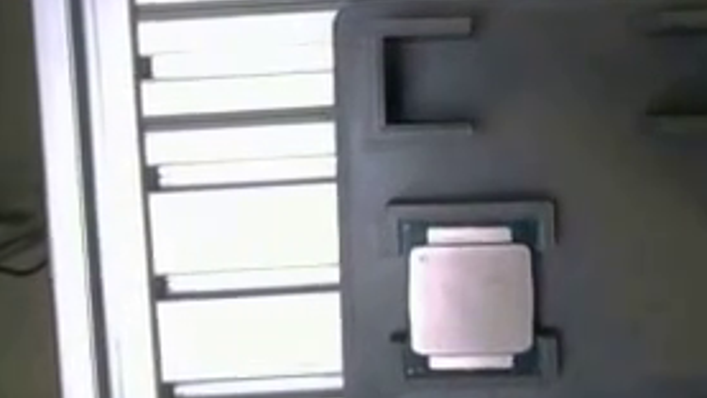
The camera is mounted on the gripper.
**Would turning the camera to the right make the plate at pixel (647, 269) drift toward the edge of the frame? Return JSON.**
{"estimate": "no"}

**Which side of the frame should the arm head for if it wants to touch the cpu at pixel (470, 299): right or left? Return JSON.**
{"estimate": "right"}

